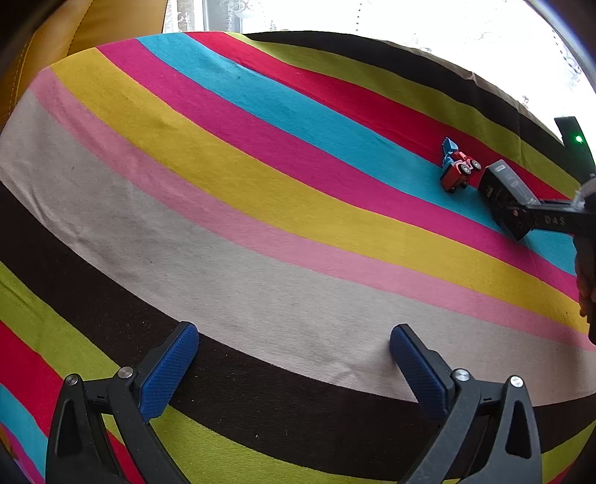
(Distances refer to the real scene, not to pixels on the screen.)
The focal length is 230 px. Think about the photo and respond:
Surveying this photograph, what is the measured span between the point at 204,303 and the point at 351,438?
10.9 centimetres

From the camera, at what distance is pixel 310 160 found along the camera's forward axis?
189mm

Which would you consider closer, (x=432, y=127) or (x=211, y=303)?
(x=211, y=303)

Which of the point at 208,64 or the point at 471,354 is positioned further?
the point at 208,64

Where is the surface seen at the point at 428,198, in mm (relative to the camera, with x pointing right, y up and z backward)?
(132, 55, -194)

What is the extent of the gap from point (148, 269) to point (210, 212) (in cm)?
5.7

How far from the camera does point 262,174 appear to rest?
172 mm

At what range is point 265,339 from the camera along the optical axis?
0.382 feet

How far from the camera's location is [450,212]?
186mm

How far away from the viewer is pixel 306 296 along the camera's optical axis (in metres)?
0.133

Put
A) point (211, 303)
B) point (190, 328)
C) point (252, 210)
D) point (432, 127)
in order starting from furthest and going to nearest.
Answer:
point (432, 127)
point (252, 210)
point (211, 303)
point (190, 328)

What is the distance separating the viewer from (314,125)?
0.202 metres

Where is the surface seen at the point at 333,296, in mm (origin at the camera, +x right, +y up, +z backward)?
(24, -25, -134)

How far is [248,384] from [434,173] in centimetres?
26.6

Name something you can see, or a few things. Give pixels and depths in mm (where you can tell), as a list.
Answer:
- striped multicolour cloth [261,185]: 169 mm
- yellow leather seat [44,44]

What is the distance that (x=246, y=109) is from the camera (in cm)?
17.8

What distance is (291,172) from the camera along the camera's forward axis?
0.591ft

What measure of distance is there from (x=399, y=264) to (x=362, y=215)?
0.161 feet
